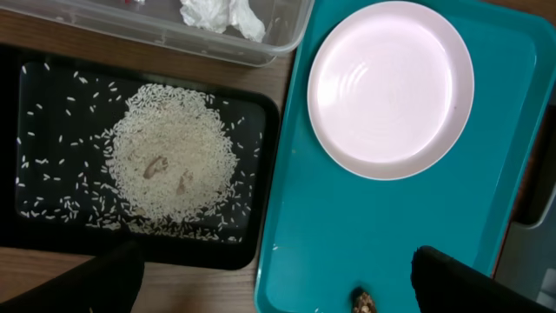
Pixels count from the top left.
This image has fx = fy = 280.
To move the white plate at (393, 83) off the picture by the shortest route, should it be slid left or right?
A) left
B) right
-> B
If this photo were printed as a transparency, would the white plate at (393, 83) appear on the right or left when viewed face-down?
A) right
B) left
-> B
